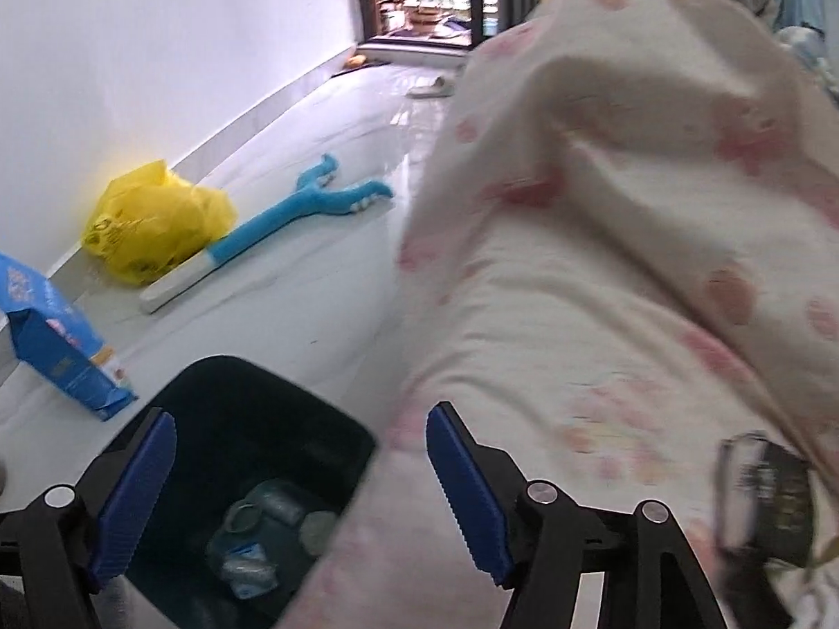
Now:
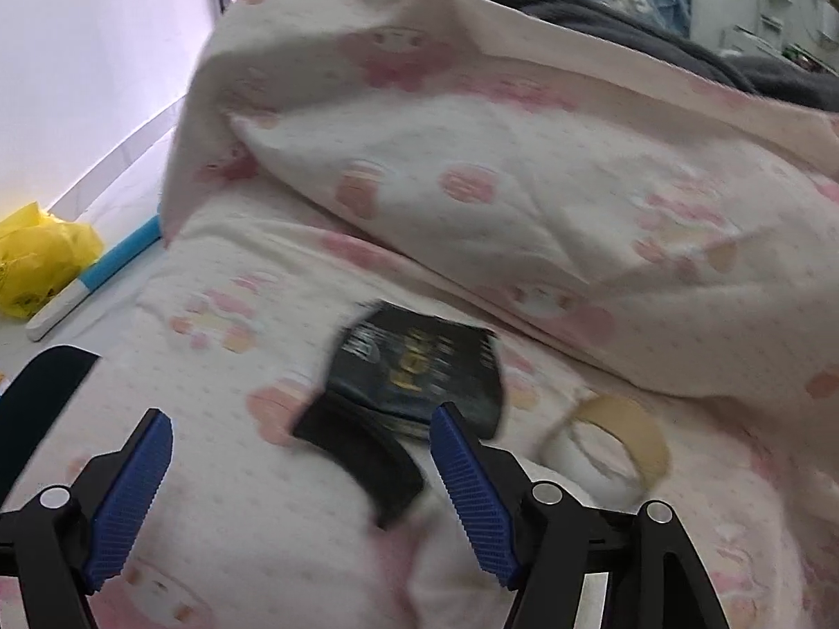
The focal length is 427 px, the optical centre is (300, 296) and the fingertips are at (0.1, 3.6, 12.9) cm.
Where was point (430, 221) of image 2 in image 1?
[793, 347]
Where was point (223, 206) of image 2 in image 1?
[533, 245]
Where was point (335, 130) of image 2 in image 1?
[701, 203]
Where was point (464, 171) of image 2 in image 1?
[822, 303]
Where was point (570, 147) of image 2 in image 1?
out of view
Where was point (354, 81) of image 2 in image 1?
[706, 144]
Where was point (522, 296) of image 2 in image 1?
[824, 430]
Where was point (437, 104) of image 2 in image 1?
[790, 209]
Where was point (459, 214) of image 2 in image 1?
[815, 347]
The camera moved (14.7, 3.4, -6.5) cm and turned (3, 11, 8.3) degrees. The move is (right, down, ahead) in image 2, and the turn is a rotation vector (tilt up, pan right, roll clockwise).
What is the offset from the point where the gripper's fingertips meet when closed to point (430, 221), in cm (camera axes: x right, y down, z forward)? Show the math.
Same point in image 1: (793, 347)
Lens distortion: too large to triangulate
Depth ≈ 19.8 cm
Right of the camera ≈ 6.3 cm
Down from the camera ≈ -3.6 cm
From the fingertips = (right, down, depth) − fingertips = (6.3, -3.6, 19.8) − (0.1, 3.6, 12.9) = (6.2, -7.2, 6.9) cm
Would the fingertips close on that exact spot? no
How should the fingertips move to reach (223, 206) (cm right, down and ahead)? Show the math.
Same point in image 1: (533, 245)
Lens distortion: too large to triangulate
Depth ≈ 31.4 cm
Right of the camera ≈ -5.8 cm
Down from the camera ≈ -6.8 cm
From the fingertips = (right, down, depth) − fingertips = (-5.8, -6.8, 31.4) − (0.1, 3.6, 12.9) = (-5.9, -10.4, 18.5) cm
Would the fingertips close on that exact spot? no
